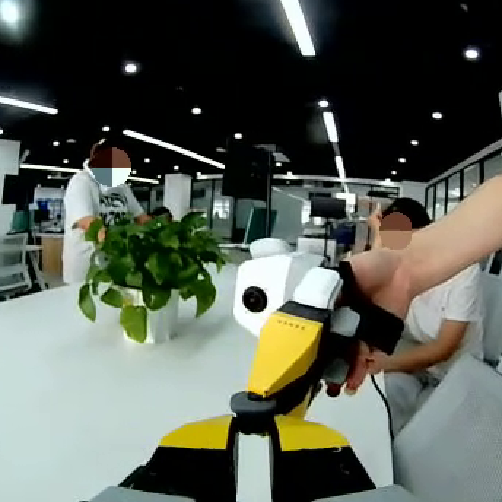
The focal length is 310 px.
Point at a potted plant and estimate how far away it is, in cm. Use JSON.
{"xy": [153, 263], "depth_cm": 61.5}
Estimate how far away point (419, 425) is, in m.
0.335
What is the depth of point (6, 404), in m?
0.361
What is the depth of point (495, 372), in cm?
25.3
